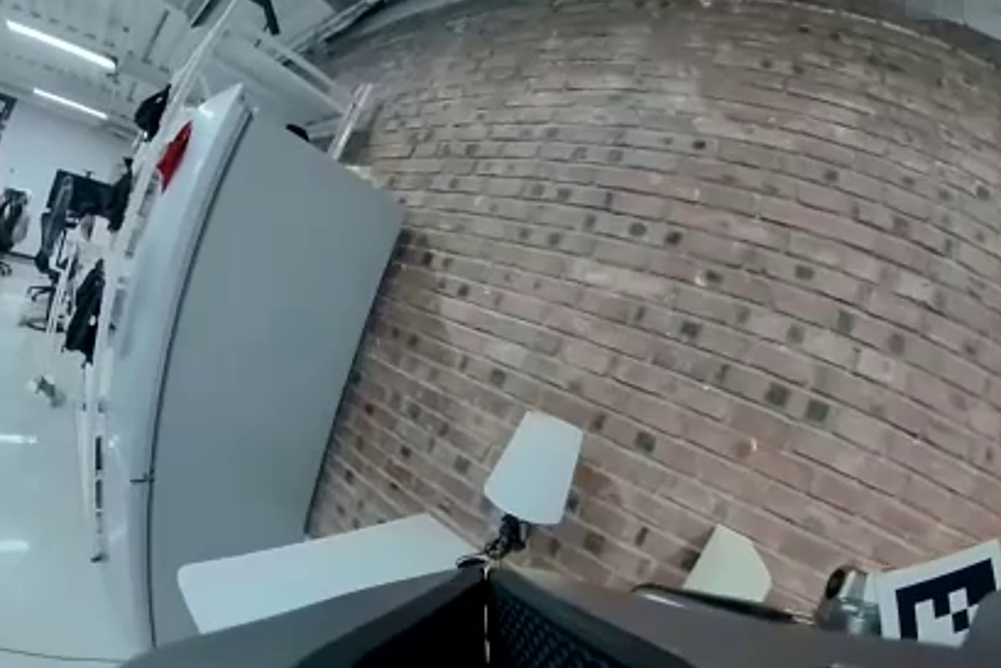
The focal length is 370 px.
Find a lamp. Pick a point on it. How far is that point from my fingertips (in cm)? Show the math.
Where the fingertips would meet: at (521, 556), depth ≈ 11.0 cm
Lamp: at (529, 485), depth ≈ 65.3 cm
Ahead = object depth - fingertip depth = 65.3 - 11.0 = 54.3 cm
Right of the fingertips ≈ 5.3 cm
Down from the fingertips ≈ 12.6 cm
Distance = sqrt(ahead^2 + right^2 + down^2) = sqrt(54.3^2 + 5.3^2 + 12.6^2) = 56.0 cm
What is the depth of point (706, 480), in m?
0.643
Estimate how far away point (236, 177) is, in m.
0.596
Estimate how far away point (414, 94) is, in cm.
117.0
